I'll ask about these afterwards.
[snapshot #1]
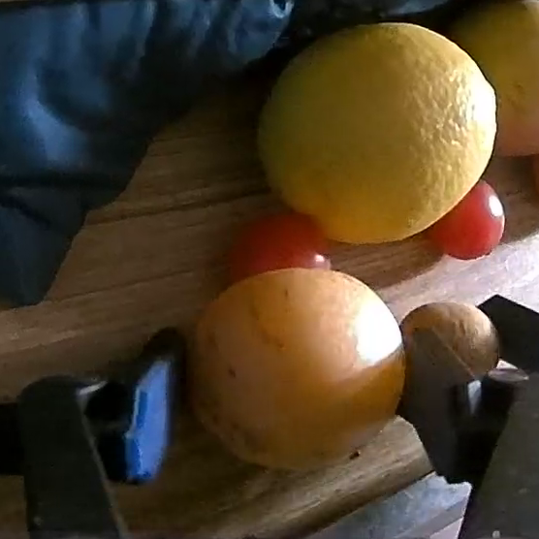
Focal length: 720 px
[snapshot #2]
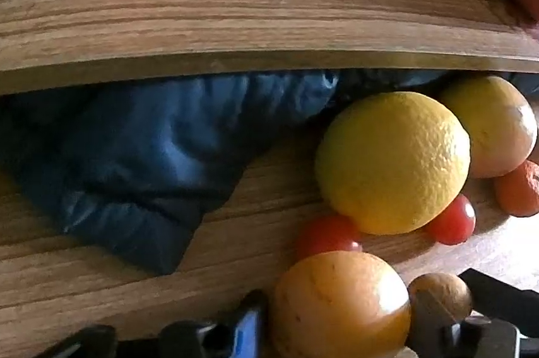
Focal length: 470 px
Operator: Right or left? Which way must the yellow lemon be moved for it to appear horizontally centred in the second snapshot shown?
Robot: Left
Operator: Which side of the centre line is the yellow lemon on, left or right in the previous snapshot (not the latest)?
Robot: Right
